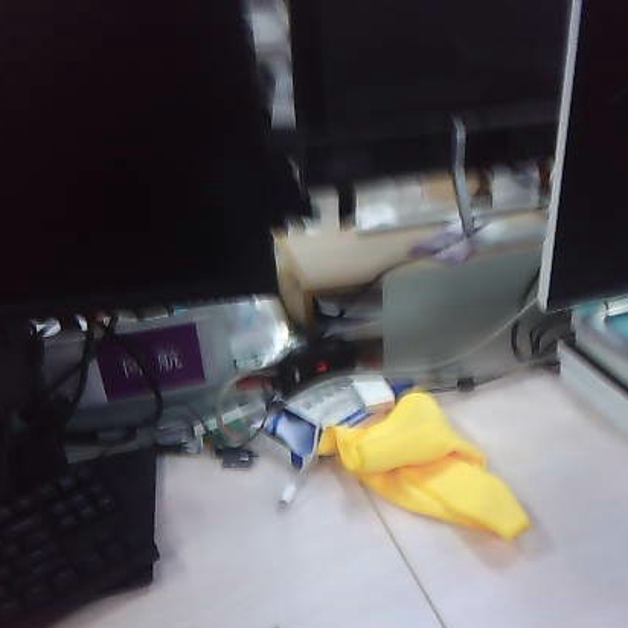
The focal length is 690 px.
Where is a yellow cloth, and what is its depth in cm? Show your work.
Location: (409, 456)
Edges: (374, 423), (526, 528)
Size in the image = √((526 − 374)² + (528 − 423)²) = 185 px
Actual size ≈ 20.1 cm
Distance from the camera = focal length × actual size ÷ size in the image = 690 × 20.1 ÷ 185 = 75.0 cm
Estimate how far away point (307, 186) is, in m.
0.937
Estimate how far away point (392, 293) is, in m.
0.866
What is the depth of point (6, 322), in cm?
55.8
